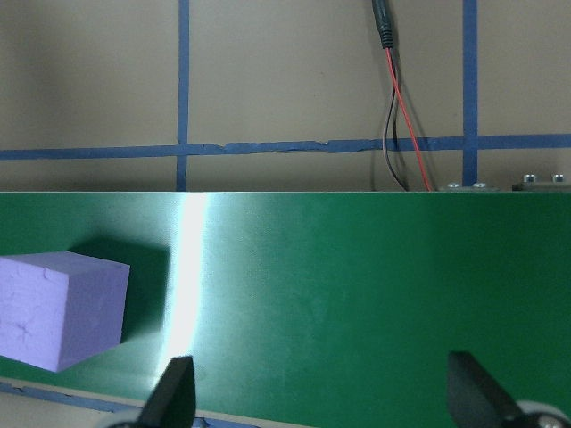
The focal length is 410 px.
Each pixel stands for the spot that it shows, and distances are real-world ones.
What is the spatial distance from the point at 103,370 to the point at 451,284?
244 millimetres

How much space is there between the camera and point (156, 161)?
0.374 meters

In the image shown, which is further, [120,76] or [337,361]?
[120,76]

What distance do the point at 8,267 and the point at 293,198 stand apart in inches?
7.06

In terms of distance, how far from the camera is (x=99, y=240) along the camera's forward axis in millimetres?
295

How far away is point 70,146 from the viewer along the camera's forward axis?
39.9cm

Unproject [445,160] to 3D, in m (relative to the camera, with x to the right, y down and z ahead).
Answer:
(0.117, -0.040, 0.307)

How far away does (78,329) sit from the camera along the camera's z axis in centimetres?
25.2

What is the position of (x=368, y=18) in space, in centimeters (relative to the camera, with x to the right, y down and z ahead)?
(6.2, -15.3, 32.2)

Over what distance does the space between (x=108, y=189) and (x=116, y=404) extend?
0.200 m

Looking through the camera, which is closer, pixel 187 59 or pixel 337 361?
pixel 337 361

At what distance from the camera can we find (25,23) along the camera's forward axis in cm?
41.6

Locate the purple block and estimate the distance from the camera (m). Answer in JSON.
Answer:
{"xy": [59, 308], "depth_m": 0.241}

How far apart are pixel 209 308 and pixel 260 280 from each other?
0.041 meters

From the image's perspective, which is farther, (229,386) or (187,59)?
(187,59)

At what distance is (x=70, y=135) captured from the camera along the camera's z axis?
399mm

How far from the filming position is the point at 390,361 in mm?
243

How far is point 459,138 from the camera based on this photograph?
30.5 centimetres
